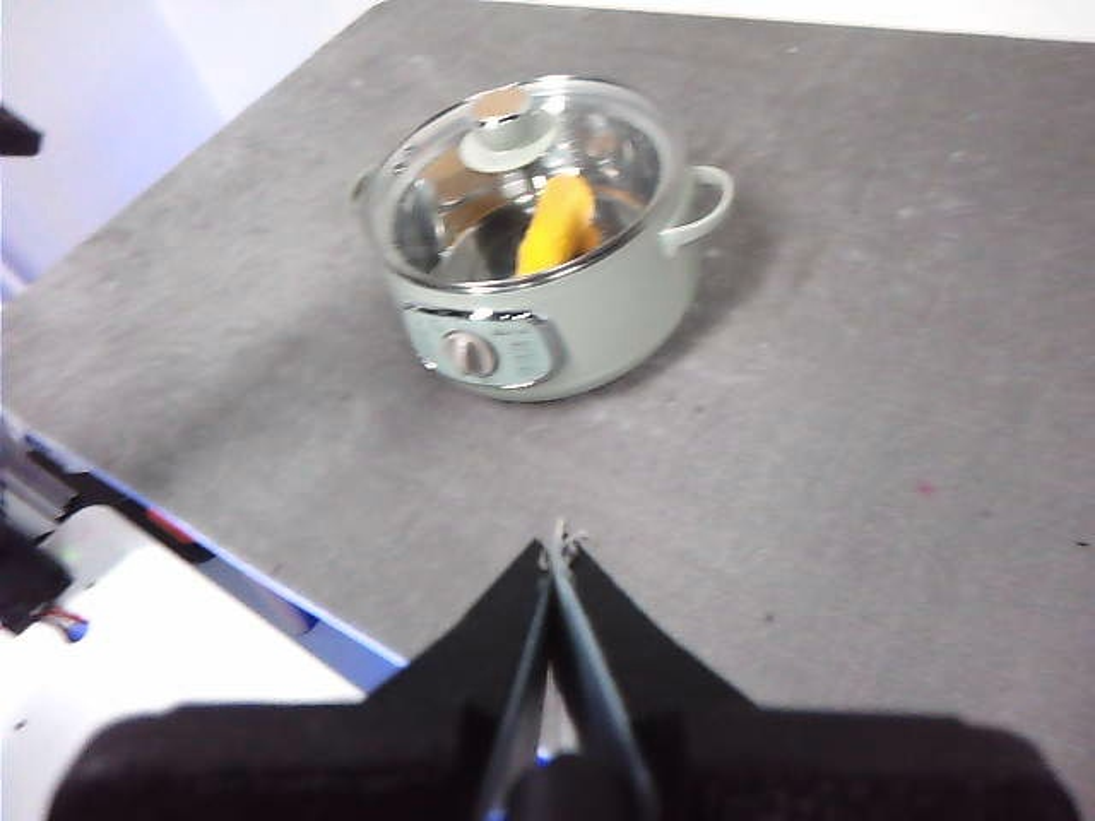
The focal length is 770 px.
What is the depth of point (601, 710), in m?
0.087
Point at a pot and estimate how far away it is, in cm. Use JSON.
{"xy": [447, 206], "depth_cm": 63.2}
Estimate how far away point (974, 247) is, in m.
0.598
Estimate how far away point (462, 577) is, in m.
0.524
